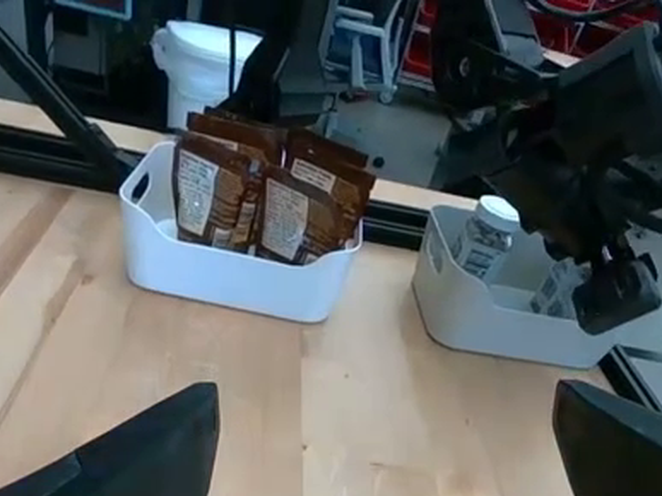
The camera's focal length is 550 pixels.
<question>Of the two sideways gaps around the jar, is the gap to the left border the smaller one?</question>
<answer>No</answer>
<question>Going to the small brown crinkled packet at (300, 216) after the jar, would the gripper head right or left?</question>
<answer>Left</answer>
